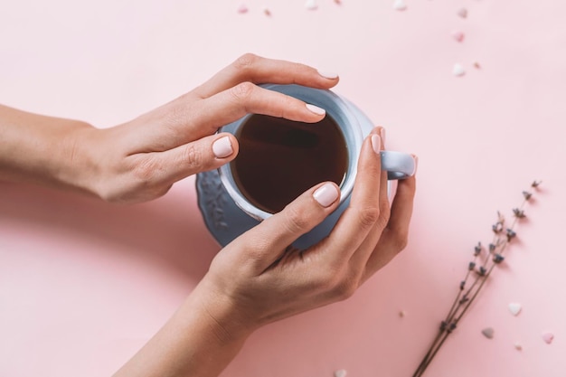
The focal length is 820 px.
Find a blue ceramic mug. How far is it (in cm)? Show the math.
Position in the image: (247, 214)
Endpoints: (203, 214), (372, 127)
Size in pixels = sqrt((372 - 203)^2 + (214 - 127)^2) = 190 px
Actual size ≈ 11.0 cm
Distance from the camera = focal length * actual size / size in pixels = 820 * 11.0 / 190 = 47.5 cm
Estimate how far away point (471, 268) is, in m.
0.54
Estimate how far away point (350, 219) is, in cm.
43.5
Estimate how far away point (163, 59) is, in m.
0.58
